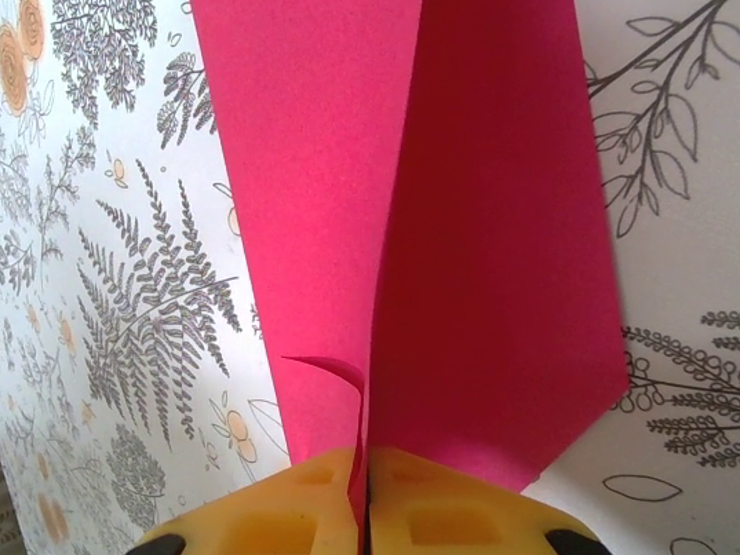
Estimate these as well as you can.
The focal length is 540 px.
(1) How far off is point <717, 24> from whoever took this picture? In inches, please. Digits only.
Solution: 2.6
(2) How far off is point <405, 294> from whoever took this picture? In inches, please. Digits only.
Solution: 4.1
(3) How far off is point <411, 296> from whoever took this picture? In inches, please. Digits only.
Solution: 4.1
